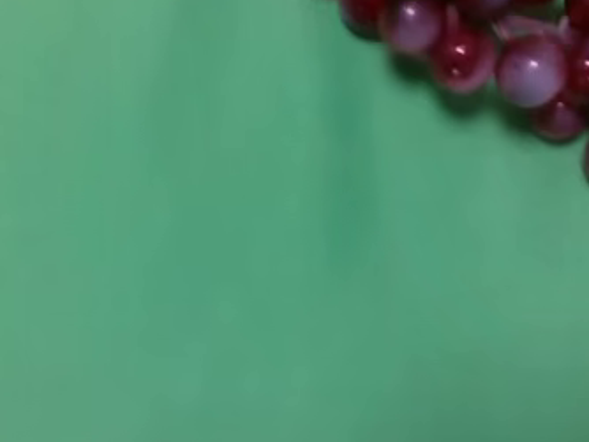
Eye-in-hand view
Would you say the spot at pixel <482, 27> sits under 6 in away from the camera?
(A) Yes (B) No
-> B
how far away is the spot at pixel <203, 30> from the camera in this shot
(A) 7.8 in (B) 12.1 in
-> B
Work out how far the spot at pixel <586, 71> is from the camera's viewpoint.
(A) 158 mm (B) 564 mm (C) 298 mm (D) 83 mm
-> C
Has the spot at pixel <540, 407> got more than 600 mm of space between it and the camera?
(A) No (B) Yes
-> A
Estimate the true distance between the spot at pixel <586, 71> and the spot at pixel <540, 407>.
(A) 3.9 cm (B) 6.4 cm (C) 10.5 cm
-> C
